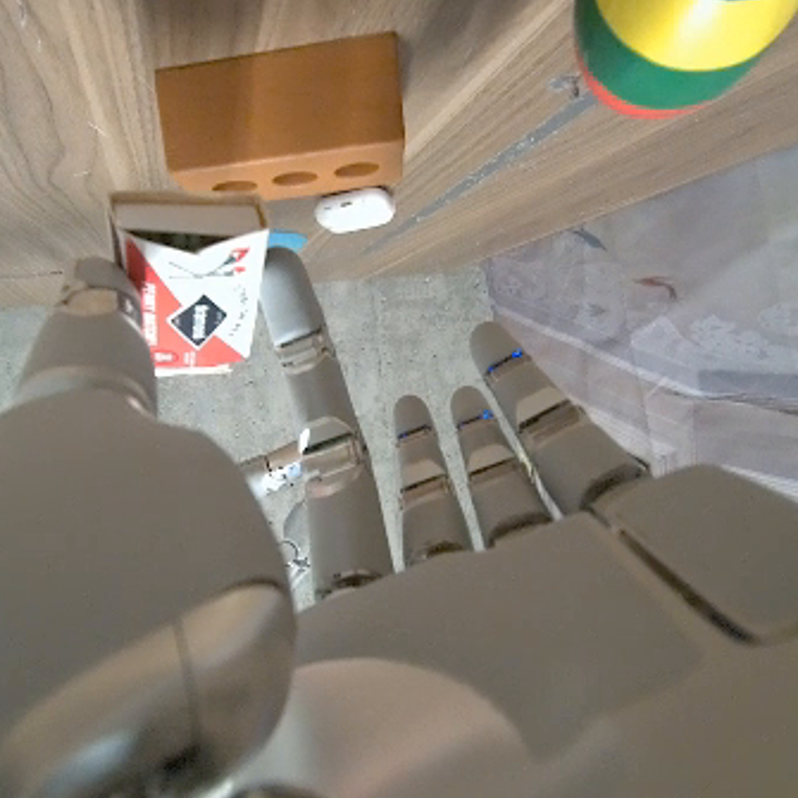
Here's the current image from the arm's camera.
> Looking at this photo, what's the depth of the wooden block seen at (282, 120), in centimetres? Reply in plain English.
From where the picture was taken, the wooden block seen at (282, 120) is about 21.8 cm away.
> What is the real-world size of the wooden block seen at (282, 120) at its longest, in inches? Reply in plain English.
The longest measurement of the wooden block seen at (282, 120) is around 3.8 in.
